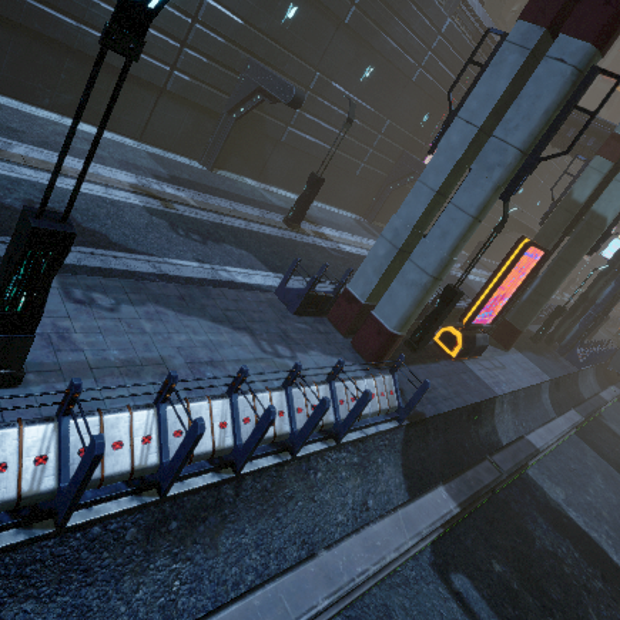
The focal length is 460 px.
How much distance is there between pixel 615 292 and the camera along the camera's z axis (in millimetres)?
23341

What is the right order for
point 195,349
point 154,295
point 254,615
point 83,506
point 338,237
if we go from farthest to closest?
point 338,237
point 154,295
point 195,349
point 254,615
point 83,506

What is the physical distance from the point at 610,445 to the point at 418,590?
16.9 m

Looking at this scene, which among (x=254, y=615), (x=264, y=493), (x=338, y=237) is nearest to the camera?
(x=254, y=615)

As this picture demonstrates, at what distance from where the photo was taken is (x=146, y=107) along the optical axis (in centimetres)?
1736

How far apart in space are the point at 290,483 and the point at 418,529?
8.80ft

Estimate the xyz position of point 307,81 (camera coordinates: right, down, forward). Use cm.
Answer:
(-10, -1052, 2003)

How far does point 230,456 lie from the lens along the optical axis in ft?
24.0

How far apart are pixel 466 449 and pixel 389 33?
1896cm

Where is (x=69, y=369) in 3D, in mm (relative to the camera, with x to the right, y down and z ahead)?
(-3582, 844, 7385)

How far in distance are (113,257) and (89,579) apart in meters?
6.52

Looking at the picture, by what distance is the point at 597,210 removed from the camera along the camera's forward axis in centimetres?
1760

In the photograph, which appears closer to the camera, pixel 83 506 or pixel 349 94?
pixel 83 506

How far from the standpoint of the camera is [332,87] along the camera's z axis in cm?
2097

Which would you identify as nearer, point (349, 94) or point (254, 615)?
point (254, 615)

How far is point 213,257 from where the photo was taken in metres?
13.0

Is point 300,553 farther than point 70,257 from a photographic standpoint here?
No

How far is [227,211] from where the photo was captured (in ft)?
54.4

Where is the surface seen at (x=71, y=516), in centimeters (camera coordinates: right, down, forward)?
(-264, 228, 570)

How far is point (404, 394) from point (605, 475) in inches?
441

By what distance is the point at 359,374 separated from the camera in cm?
1179

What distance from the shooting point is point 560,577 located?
11032 mm

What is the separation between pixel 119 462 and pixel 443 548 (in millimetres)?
7141
